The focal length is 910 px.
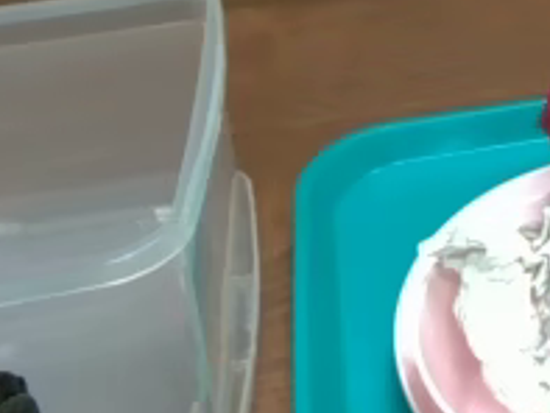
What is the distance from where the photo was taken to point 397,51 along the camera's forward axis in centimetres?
53.1

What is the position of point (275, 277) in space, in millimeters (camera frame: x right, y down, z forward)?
(2, 29, 388)

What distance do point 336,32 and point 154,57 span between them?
0.197m

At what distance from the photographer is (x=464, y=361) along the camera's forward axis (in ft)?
0.869

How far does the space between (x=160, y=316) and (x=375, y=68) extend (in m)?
0.300

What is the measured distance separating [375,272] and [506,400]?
13.3 centimetres

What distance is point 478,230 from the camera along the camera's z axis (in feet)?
0.986

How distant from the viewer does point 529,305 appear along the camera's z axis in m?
0.269

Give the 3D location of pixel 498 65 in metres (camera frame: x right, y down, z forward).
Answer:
(0.125, -0.078, 0.493)

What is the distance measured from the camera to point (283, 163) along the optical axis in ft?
1.497

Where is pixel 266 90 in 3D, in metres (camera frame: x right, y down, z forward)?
(-0.003, -0.066, 0.522)

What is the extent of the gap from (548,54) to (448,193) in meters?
0.144

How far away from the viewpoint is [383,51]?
1.753ft

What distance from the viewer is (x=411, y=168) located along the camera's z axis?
423 millimetres

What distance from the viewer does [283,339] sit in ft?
1.174

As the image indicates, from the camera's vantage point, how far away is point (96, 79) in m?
0.404

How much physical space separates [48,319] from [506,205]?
149 mm
